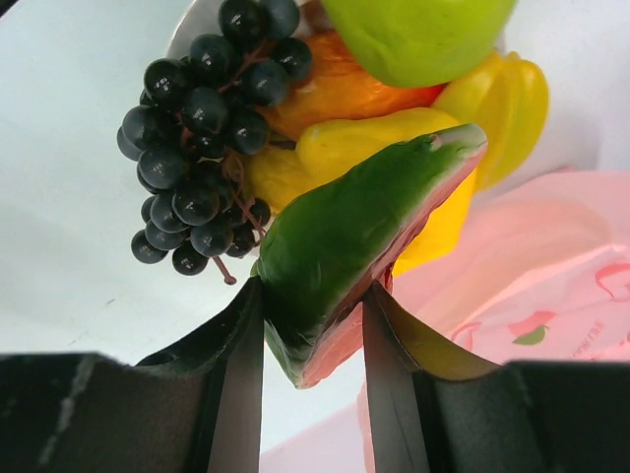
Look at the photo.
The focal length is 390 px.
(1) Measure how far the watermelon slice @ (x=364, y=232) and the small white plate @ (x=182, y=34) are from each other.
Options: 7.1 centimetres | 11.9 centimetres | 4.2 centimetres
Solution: 11.9 centimetres
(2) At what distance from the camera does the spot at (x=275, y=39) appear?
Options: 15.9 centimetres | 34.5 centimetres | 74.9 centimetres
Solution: 15.9 centimetres
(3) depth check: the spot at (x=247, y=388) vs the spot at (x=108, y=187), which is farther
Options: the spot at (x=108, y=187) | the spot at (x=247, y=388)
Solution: the spot at (x=108, y=187)
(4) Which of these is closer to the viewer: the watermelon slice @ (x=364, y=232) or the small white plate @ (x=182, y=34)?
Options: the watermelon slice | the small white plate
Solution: the watermelon slice
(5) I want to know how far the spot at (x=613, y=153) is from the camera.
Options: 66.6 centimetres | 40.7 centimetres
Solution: 40.7 centimetres
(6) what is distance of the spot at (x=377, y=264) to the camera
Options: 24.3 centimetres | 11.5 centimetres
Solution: 11.5 centimetres
